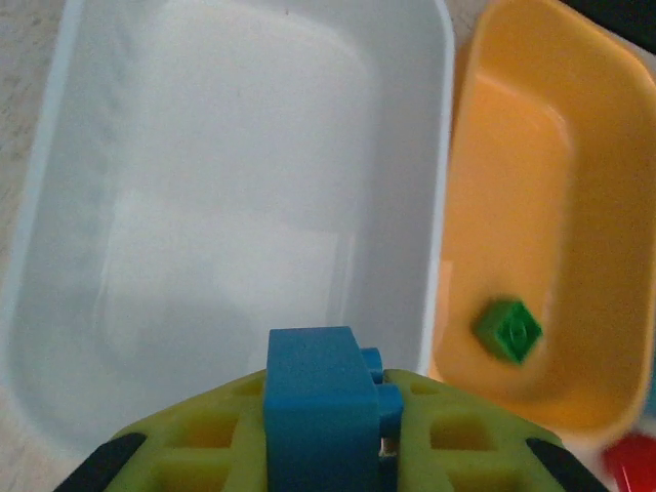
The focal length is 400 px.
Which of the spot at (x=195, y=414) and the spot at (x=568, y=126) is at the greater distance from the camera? The spot at (x=568, y=126).
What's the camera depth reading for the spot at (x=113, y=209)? 7.6 inches.
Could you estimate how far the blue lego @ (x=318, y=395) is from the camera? 2.4 inches.
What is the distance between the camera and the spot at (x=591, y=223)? 11.2 inches.
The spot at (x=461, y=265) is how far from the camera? 10.5 inches.
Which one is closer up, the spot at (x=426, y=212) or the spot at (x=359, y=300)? The spot at (x=426, y=212).
